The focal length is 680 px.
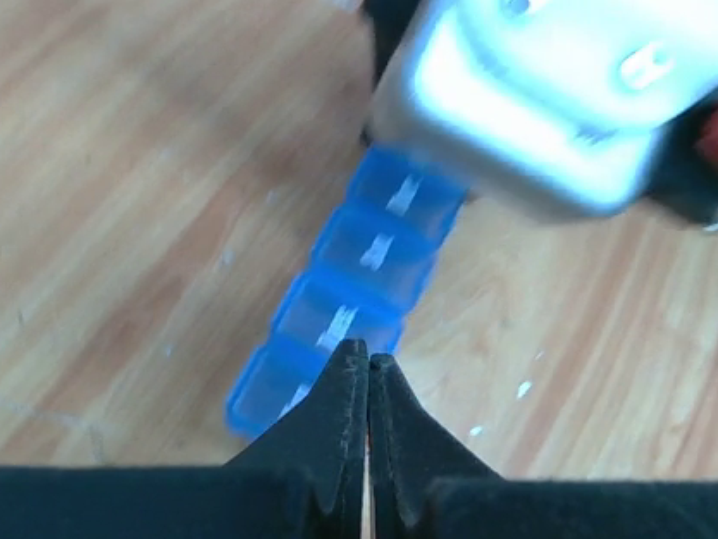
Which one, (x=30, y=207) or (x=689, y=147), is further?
(x=30, y=207)

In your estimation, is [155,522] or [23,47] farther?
[23,47]

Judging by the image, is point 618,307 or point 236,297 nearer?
point 236,297

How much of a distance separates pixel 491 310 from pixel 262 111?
0.118 meters

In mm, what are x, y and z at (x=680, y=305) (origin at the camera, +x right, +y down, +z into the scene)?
(138, 16, 285)

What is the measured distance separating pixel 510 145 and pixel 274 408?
0.127 meters

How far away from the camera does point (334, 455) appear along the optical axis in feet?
0.277

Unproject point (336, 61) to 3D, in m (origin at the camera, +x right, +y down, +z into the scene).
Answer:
(-0.009, -0.087, 0.282)

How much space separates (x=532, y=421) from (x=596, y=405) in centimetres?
2.9

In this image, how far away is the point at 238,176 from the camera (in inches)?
9.89

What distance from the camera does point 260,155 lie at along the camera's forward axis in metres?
0.257

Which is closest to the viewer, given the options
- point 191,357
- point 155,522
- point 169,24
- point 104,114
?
point 155,522

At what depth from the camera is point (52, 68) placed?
24.6cm

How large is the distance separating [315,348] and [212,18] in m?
0.148

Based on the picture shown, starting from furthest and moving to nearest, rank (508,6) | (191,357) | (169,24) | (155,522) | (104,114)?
(169,24) > (104,114) > (191,357) > (508,6) > (155,522)

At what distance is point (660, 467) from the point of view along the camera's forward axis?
10.04 inches

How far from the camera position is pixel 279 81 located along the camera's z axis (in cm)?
27.1

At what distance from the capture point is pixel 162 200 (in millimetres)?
240

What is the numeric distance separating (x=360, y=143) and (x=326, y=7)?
67 mm

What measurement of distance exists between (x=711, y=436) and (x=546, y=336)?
3.16 inches

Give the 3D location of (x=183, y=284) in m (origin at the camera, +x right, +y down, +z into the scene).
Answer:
(-0.060, 0.005, 0.231)

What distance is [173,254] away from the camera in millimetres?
234

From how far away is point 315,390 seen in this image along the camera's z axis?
113 mm
